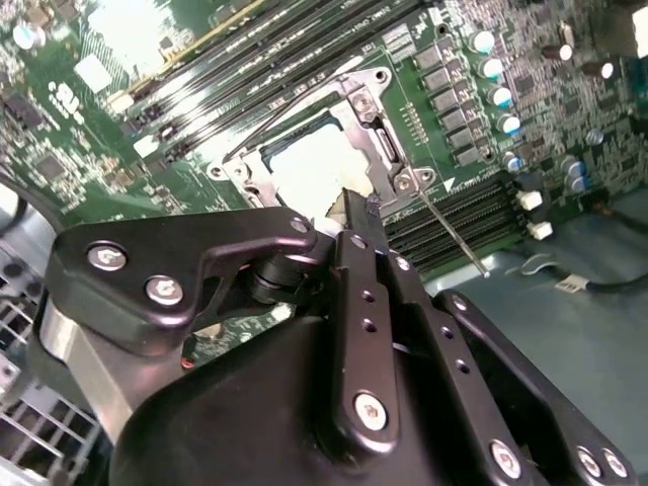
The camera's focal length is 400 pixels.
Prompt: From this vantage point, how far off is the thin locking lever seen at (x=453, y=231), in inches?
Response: About 8.7 inches from the camera.

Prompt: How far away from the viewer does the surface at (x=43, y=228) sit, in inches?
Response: I'd say 9.4 inches.

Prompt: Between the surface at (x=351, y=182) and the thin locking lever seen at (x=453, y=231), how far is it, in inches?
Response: I'd say 2.6 inches.

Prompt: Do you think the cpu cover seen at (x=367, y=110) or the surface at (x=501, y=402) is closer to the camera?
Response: It looks like the surface at (x=501, y=402) is nearer.

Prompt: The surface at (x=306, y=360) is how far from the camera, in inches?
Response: I'd say 3.0 inches.

